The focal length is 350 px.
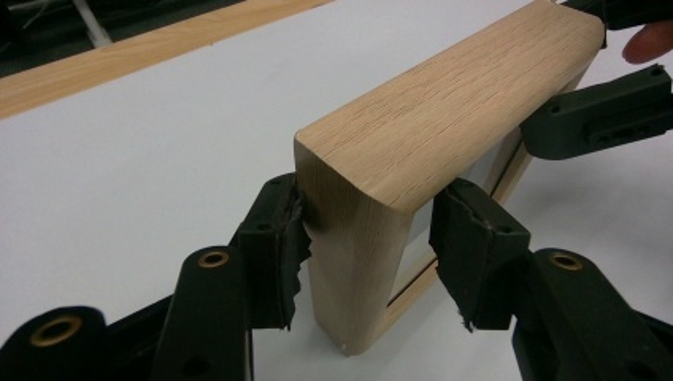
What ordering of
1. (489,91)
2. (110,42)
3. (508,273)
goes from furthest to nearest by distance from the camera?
1. (110,42)
2. (489,91)
3. (508,273)

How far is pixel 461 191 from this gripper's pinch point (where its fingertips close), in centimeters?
4.0

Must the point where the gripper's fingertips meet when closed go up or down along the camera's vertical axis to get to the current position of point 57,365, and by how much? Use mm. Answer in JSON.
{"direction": "down", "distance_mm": 17}

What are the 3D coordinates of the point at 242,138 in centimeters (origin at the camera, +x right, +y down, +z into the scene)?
(-6.9, -3.8, 25.2)

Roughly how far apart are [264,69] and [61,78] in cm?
19.5

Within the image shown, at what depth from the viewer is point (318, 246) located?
0.328ft

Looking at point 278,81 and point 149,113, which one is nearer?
point 149,113

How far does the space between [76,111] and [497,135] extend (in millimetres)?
305

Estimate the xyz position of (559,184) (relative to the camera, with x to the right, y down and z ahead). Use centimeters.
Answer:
(15.1, -0.4, 23.2)

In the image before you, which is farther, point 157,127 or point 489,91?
point 157,127

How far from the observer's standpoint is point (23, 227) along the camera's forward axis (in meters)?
0.205

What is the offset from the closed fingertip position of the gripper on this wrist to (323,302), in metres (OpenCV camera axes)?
(-0.015, 0.037, 0.024)

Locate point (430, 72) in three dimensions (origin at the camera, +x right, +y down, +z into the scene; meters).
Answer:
(0.025, -0.032, 0.092)

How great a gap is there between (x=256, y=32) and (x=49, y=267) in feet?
0.856

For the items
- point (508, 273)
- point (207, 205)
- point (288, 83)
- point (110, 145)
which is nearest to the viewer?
point (508, 273)

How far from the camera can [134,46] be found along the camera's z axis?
13.95 inches

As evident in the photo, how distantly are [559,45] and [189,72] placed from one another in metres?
0.282

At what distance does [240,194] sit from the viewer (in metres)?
0.222

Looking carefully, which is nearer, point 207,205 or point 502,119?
point 502,119

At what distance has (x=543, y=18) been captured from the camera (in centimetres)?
11.2

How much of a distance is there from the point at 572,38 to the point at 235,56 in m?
0.276

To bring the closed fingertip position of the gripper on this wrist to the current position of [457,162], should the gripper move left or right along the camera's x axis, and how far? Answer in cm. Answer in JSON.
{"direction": "right", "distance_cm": 1.7}

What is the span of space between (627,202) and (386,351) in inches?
7.49

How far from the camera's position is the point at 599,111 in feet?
0.362

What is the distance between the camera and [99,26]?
136.1cm

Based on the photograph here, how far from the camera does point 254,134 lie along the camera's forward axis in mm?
254

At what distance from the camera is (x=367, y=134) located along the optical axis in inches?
2.97
